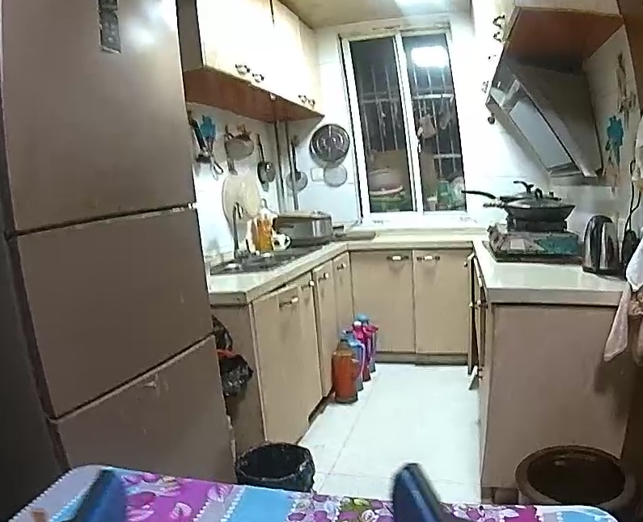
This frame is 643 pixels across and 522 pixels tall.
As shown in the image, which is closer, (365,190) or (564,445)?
(564,445)

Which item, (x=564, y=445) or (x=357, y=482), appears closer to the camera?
(x=564, y=445)

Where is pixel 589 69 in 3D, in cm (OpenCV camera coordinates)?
(112.2, -84.8, 175.3)

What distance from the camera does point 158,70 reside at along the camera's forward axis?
1107 mm

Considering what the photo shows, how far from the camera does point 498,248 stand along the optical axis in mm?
2007

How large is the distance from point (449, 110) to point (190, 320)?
2.759 m

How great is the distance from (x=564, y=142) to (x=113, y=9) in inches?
66.62

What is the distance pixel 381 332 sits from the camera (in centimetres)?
309.4

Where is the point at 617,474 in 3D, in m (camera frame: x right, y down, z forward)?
(0.921, 0.582, 1.205)

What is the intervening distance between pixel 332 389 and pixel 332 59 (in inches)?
88.99

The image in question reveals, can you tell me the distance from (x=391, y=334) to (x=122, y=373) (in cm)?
230.8

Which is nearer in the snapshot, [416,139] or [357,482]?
[357,482]

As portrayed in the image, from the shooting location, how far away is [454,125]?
3.339 m

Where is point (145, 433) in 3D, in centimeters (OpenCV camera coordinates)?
(-38.5, 37.2, 99.1)

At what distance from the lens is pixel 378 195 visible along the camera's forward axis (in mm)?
3522

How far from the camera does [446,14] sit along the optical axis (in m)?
3.104

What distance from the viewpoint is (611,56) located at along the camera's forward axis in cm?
145.2

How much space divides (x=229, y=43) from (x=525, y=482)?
2.001 meters

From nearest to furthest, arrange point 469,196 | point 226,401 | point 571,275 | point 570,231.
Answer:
point 571,275 → point 226,401 → point 570,231 → point 469,196

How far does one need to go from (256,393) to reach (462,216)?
86.62 inches

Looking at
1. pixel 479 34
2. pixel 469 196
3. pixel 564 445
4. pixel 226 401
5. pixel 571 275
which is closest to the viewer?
pixel 564 445

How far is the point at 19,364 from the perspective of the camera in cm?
79.1

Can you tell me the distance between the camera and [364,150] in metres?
3.497
